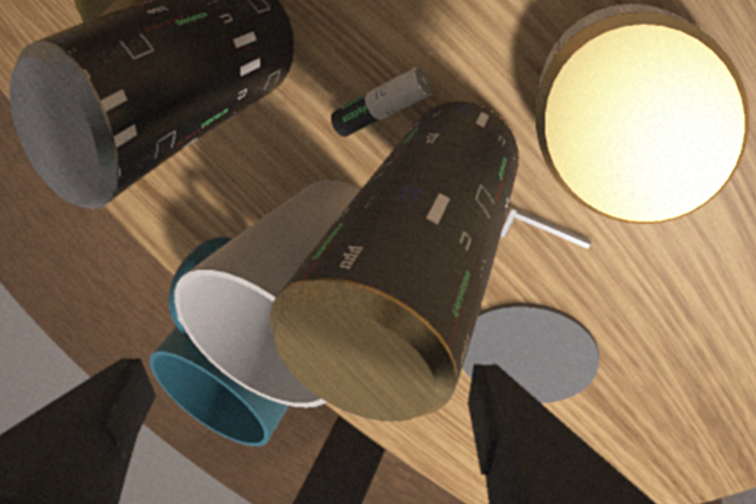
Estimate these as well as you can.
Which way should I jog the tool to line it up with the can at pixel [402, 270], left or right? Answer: right
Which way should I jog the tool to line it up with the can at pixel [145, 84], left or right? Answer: left
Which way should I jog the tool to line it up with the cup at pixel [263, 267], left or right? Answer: left
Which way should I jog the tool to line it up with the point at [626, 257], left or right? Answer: right
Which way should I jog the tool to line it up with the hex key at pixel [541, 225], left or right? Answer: right
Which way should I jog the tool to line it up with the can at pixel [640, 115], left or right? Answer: right
